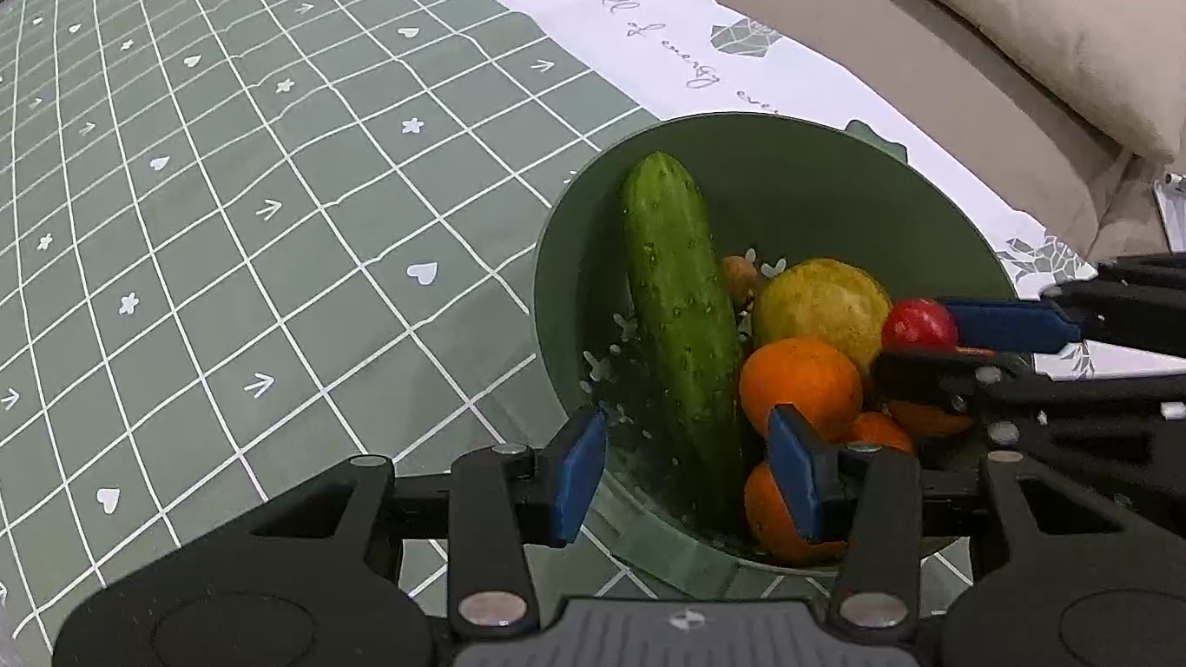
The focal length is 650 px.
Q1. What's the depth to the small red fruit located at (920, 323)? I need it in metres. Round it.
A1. It's about 0.20 metres away.

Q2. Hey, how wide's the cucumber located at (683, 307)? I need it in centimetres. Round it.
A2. It measures about 3 centimetres.

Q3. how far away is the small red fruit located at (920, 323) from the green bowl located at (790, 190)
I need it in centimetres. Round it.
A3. Estimated: 12 centimetres.

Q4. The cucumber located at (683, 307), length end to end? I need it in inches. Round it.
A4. I'd say 6 inches.

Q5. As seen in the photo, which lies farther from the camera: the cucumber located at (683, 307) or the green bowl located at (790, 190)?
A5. The green bowl is more distant.

